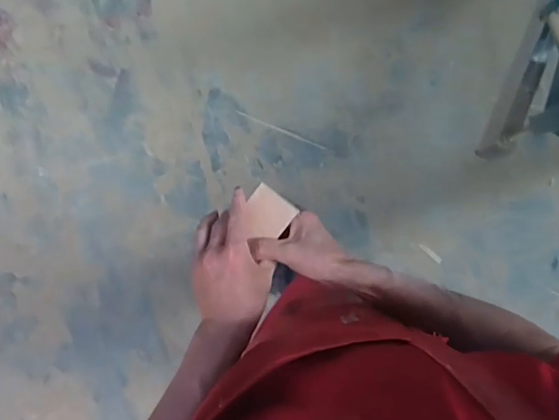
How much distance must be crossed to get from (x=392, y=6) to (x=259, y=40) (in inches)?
17.01

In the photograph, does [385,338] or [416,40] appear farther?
[416,40]

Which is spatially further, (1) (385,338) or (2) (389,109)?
(2) (389,109)

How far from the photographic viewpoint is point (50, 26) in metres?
1.497

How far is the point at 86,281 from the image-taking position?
1468 mm

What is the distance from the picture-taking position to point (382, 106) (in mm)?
1506

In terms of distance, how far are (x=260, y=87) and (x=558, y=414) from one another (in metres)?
1.343

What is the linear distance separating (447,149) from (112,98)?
1090 millimetres

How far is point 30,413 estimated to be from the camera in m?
1.473

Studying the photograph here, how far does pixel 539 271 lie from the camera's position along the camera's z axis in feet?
4.854

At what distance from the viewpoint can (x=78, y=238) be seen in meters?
1.462

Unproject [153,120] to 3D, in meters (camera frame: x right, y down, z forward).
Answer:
(-0.403, -0.287, 1.486)

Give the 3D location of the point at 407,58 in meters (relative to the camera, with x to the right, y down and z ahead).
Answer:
(0.414, -0.487, 1.499)

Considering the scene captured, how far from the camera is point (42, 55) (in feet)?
4.904

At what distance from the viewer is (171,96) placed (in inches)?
59.07

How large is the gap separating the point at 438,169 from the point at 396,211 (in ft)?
0.634

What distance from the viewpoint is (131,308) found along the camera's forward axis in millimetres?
1470

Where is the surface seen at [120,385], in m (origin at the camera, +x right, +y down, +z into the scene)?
(-0.497, 0.547, 1.448)

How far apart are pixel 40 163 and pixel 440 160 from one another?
1278 mm

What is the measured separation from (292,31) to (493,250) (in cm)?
94.6
